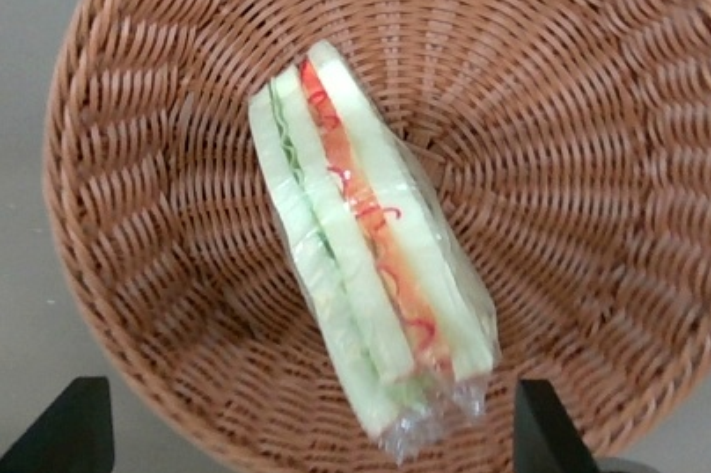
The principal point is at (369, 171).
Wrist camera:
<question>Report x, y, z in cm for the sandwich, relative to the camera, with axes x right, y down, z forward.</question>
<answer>(0.0, 2.7, 23.5)</answer>
